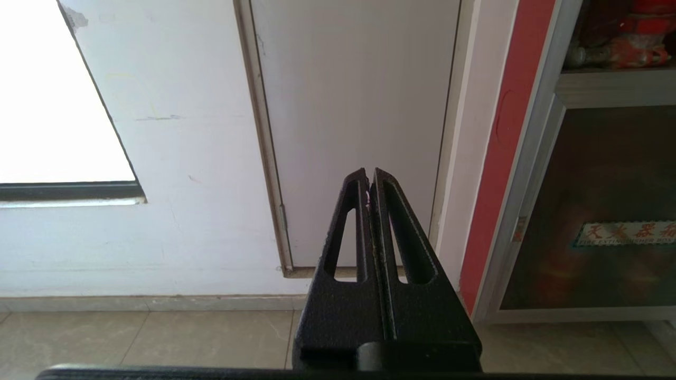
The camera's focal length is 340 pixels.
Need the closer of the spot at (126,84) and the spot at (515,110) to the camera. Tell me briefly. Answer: The spot at (515,110), by the look of it.
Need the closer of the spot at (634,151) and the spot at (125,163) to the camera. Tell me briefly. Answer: The spot at (634,151), by the look of it.
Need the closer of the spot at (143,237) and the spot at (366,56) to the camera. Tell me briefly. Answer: The spot at (366,56), by the look of it.
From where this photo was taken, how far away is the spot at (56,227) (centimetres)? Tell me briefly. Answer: Estimated at 126.9 cm.
